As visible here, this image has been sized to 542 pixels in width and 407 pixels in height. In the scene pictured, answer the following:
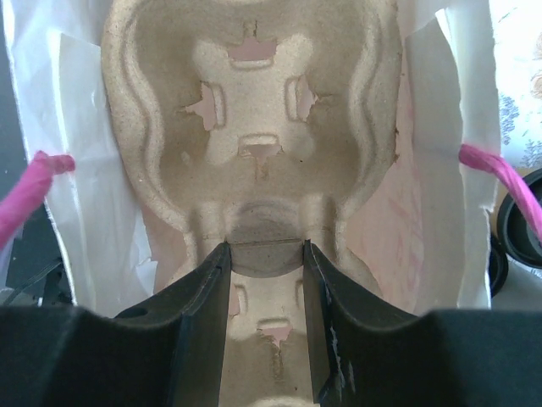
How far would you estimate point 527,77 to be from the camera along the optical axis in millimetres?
333

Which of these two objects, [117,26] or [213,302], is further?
[117,26]

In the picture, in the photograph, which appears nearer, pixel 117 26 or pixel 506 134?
pixel 117 26

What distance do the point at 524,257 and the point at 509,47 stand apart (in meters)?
0.208

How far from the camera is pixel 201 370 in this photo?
7.8cm

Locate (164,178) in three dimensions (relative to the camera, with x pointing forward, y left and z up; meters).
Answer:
(0.137, 0.044, 0.012)

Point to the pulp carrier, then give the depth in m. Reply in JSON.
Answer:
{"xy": [255, 127], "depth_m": 0.159}

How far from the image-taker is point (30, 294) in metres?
0.379

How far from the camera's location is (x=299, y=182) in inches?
5.83

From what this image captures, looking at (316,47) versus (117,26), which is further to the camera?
(316,47)

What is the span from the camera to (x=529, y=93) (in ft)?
1.103

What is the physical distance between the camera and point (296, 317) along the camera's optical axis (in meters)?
0.169

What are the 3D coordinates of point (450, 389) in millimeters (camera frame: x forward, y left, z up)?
(33, -18, -18)

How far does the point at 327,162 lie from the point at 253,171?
34mm

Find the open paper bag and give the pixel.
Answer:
[449, 127]

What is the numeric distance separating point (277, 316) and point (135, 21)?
0.141 m

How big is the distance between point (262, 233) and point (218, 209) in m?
0.021

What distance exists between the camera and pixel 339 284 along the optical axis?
9.6cm

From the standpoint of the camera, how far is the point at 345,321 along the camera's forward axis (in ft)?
0.210
